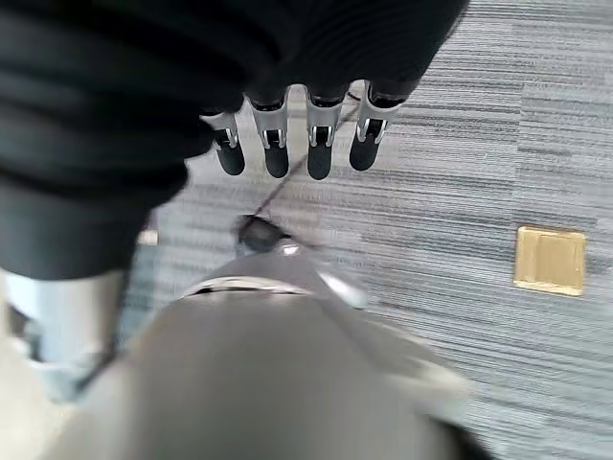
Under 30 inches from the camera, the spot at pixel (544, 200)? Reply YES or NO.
YES
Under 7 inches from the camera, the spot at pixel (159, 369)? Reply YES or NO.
YES
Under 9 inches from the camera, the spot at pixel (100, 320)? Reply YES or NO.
YES
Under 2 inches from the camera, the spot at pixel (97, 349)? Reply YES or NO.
NO
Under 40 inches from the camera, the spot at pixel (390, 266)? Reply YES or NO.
YES
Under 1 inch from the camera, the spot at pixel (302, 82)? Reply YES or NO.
NO
